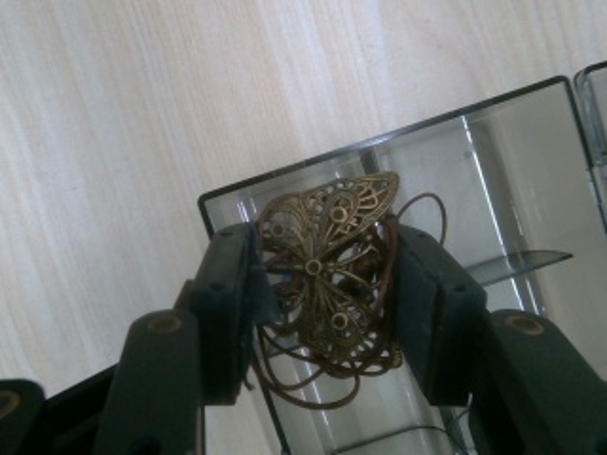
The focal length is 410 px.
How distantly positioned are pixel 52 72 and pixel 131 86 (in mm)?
34

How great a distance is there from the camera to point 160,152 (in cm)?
16.9

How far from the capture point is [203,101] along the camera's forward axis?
16.9 centimetres

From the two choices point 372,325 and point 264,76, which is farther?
point 264,76

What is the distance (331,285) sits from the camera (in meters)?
0.10

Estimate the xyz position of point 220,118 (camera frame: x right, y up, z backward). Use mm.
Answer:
(-35, 45, -170)

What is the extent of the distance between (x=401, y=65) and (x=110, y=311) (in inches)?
6.35

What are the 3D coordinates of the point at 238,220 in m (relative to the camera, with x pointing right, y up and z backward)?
(-0.028, 0.003, -0.173)

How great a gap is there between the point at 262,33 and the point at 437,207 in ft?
0.34

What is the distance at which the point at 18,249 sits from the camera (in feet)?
0.55

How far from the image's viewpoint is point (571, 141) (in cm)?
17.9

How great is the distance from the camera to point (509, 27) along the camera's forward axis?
0.575 ft

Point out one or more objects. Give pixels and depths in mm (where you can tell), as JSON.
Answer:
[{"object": "clear box", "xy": [505, 171]}, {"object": "brass pendant", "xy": [332, 272], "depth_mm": 101}]

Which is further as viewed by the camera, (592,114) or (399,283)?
(592,114)

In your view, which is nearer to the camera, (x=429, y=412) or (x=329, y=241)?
(x=329, y=241)

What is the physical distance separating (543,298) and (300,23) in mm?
156

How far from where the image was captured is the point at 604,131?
0.589 ft

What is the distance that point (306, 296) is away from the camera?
0.335 feet
